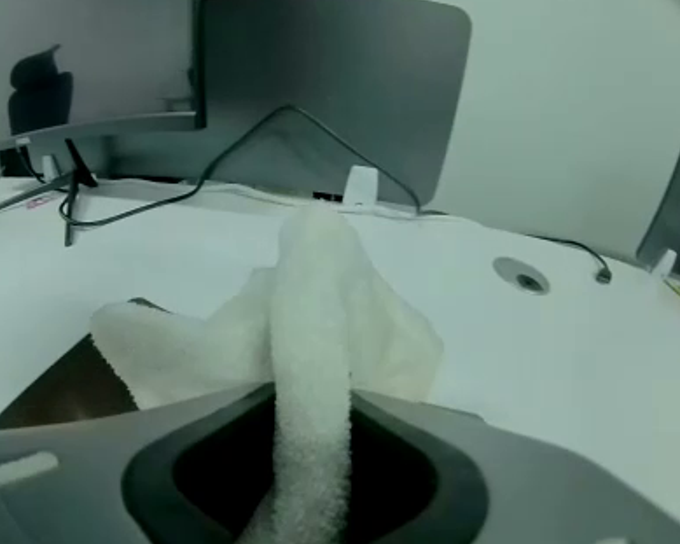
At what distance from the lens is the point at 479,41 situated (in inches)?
12.63

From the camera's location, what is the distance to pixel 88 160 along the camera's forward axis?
0.30 m

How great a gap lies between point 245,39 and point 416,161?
22.5cm

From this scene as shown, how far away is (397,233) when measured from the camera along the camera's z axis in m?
0.28

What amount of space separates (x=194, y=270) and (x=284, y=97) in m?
0.20

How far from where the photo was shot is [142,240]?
0.673 ft

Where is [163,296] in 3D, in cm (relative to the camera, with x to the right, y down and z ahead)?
(-11.9, 1.7, 15.5)

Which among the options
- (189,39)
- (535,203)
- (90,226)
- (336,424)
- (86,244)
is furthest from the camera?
(535,203)

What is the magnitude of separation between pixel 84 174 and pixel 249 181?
0.27m

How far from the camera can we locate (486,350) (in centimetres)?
15.7

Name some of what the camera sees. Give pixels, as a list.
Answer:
- cloth [313,345]

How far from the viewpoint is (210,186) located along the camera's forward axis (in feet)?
1.03

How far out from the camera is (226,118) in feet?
0.85

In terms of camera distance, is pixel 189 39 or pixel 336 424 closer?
pixel 336 424

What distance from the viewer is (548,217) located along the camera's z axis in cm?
47.2

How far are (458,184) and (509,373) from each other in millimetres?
406

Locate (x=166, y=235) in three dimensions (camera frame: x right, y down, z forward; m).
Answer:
(-0.163, -0.034, 0.217)

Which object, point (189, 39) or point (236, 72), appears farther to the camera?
point (236, 72)
